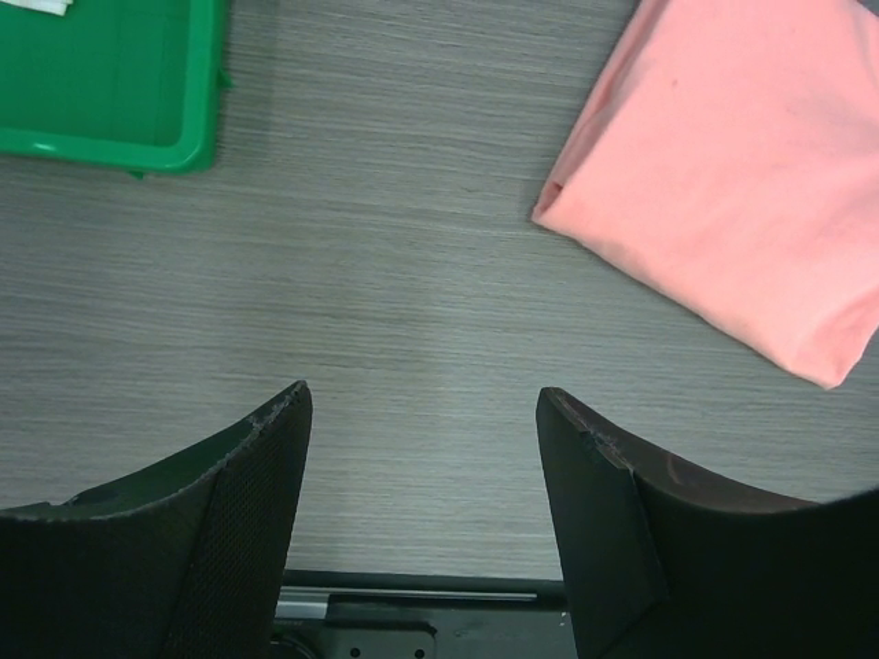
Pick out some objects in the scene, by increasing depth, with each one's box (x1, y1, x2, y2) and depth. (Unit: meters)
- green plastic tray: [0, 0, 227, 173], 0.314 m
- pink cloth: [534, 0, 879, 387], 0.334 m

